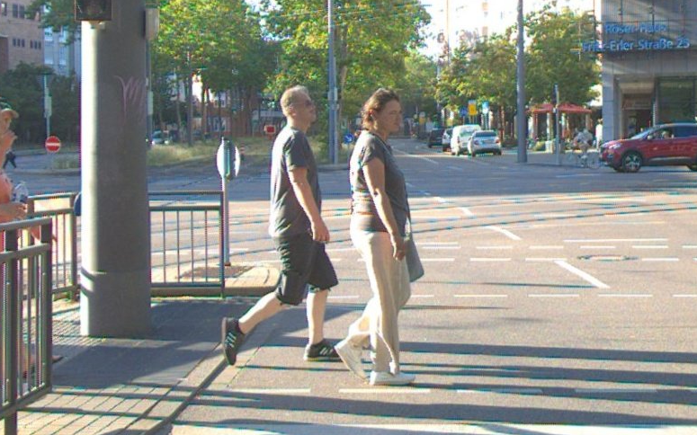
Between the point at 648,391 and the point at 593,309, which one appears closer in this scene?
the point at 648,391

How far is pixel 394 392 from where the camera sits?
29.1 ft

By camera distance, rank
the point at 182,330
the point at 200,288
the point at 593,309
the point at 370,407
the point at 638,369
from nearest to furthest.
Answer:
1. the point at 370,407
2. the point at 638,369
3. the point at 182,330
4. the point at 593,309
5. the point at 200,288

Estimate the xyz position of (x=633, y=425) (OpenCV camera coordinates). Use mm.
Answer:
(1506, 1047, 7638)

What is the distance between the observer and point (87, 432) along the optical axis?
7373mm

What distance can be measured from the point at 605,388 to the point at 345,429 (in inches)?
75.3

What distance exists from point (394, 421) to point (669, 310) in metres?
5.21

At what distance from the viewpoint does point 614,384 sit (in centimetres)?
896

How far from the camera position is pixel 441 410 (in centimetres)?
817

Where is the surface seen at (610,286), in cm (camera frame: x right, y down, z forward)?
(265, 67, 1463)

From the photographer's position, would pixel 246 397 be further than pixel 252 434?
Yes

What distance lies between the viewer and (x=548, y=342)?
10.7 m

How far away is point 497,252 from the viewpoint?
1873 cm

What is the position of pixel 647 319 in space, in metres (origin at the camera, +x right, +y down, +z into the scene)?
(2.46, 0.80, 11.85)

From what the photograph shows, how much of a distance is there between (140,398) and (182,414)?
1.56 feet

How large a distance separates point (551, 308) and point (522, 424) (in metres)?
5.17

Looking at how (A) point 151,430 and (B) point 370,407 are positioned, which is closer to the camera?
(A) point 151,430

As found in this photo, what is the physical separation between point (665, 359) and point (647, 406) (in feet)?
5.47

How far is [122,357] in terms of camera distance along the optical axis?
10280 millimetres

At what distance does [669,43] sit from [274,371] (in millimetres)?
57622

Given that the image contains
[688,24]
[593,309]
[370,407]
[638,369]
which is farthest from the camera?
[688,24]

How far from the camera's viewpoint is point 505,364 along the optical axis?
9.81 metres

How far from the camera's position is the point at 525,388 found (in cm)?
877
